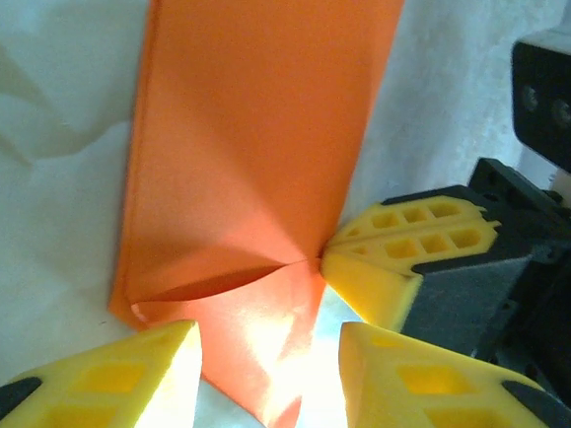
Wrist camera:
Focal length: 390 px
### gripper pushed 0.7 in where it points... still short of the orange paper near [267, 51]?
Yes.

